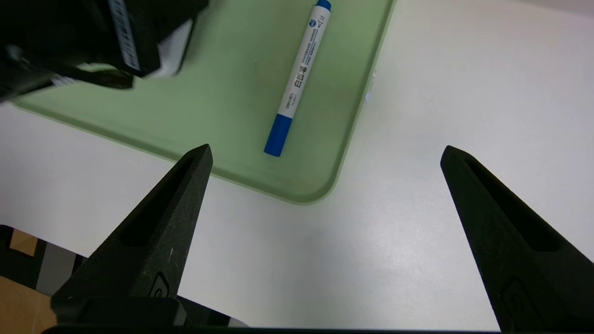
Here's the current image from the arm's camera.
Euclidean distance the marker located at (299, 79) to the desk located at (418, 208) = 0.162 meters
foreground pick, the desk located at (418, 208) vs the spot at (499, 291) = the spot at (499, 291)
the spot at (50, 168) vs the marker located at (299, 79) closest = the marker located at (299, 79)
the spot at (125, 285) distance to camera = 0.065 meters
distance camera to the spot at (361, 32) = 0.273 meters
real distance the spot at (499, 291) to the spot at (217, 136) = 0.268 meters
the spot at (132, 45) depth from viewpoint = 0.168 meters
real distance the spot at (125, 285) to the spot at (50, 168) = 0.366 meters
